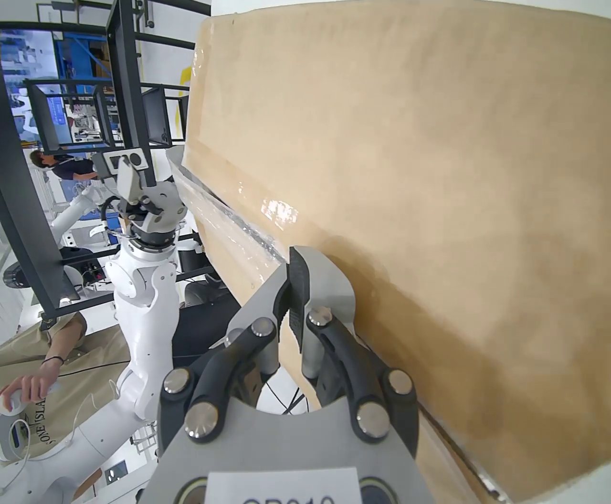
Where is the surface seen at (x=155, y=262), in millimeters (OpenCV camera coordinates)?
(-228, 21, 371)

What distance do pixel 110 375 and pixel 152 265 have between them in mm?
626

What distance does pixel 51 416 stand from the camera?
59.4 centimetres

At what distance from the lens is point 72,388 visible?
25.78 inches

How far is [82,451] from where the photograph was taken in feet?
1.187

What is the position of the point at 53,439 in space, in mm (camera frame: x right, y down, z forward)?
(-676, 524, 570)

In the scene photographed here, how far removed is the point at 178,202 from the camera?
321 millimetres

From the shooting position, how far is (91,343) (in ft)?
2.487

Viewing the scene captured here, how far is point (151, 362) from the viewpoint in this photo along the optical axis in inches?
17.36

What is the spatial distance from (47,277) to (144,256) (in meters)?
0.528

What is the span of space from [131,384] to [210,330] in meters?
0.373

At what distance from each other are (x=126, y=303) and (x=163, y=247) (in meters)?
0.136

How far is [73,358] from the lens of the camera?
2.344 feet

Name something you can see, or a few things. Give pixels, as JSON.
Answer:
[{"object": "closed brown cardboard box", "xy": [405, 167]}]

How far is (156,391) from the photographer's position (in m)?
0.452
